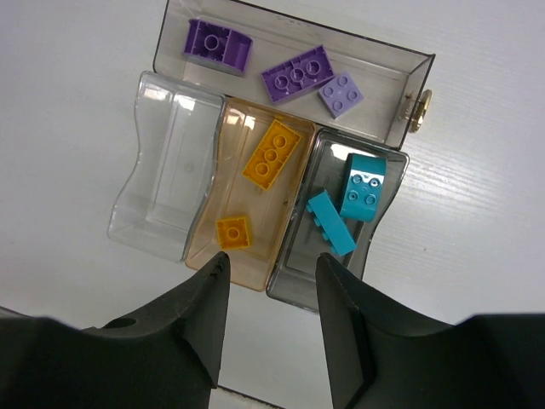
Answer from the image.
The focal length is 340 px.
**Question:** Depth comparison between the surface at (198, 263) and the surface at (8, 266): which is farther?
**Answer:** The surface at (8, 266).

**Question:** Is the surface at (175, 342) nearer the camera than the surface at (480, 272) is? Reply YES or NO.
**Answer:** YES.

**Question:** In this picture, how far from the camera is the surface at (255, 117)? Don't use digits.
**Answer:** Three hundred forty-two millimetres.

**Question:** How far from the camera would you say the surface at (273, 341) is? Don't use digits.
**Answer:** Three hundred eighty-three millimetres.

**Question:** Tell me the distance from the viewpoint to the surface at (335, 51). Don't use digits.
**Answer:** Three hundred twenty-four millimetres.

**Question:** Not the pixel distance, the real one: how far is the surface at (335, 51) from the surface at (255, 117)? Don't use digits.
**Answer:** One hundred millimetres.

